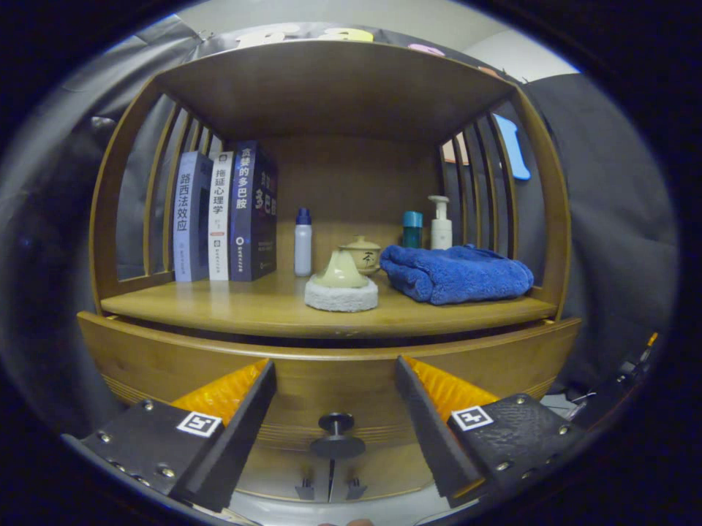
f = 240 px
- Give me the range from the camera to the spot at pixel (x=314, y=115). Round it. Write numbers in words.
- Forty centimetres.
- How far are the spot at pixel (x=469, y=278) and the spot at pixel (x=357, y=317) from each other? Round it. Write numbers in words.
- Thirteen centimetres.
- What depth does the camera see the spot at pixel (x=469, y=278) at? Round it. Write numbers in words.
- Twenty-three centimetres.
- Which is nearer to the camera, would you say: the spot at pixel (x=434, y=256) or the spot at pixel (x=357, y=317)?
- The spot at pixel (x=357, y=317).
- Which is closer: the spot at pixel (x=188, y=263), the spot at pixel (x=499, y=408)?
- The spot at pixel (x=499, y=408).
